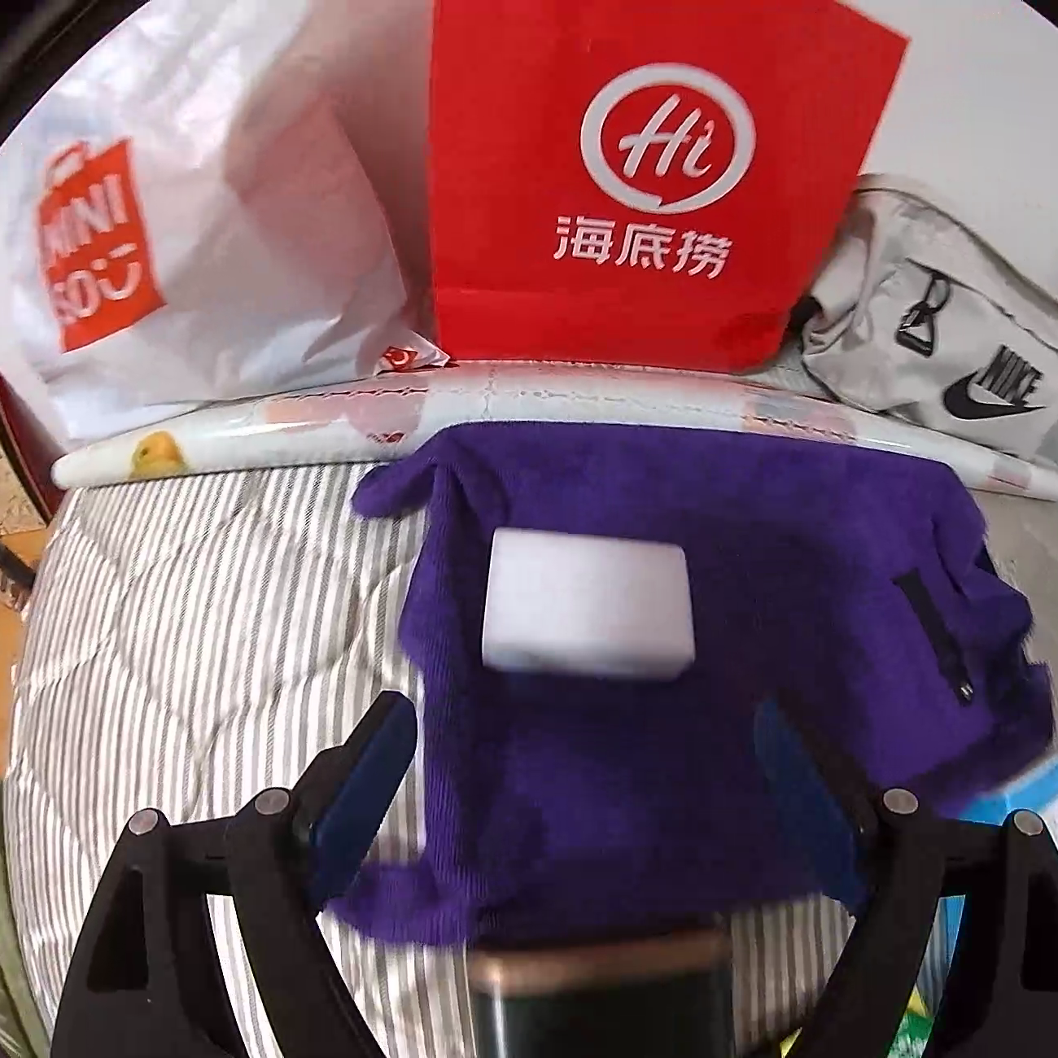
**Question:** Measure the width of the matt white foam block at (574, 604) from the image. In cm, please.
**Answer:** It measures about 5.5cm.

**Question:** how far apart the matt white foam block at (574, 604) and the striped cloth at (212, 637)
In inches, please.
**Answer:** The distance is about 6.8in.

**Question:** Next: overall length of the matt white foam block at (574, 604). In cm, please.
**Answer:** Around 7.9cm, longest side.

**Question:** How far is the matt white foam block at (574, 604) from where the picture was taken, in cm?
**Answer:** The depth is 18.7cm.

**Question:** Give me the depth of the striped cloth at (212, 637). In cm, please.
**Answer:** 18.6cm.

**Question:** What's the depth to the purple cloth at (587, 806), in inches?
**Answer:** Around 7.0in.

